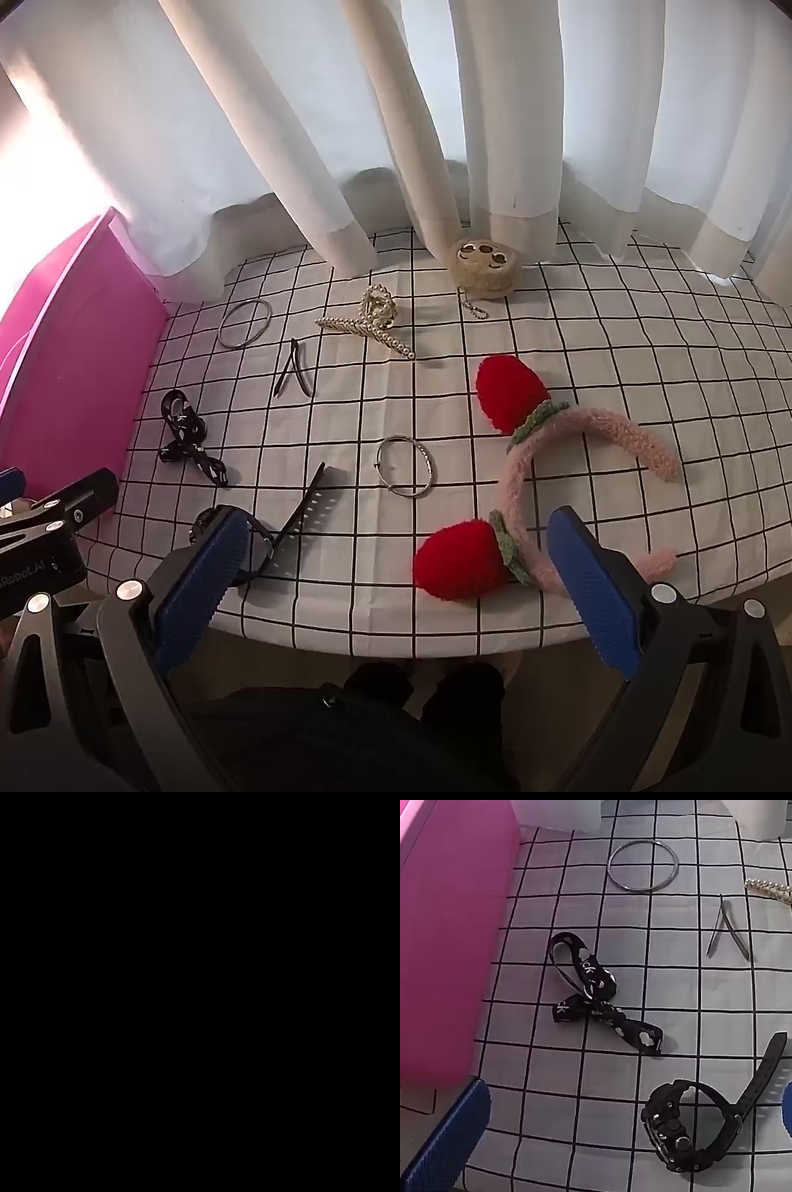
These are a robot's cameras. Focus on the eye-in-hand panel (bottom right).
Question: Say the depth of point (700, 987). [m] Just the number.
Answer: 0.307

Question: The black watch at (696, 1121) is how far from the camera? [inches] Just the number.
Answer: 10.6

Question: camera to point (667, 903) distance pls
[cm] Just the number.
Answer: 34.3

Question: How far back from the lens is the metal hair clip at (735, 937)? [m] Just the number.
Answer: 0.314

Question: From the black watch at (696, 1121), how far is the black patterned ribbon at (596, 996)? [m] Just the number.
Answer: 0.132

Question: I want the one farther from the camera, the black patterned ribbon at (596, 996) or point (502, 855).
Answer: point (502, 855)

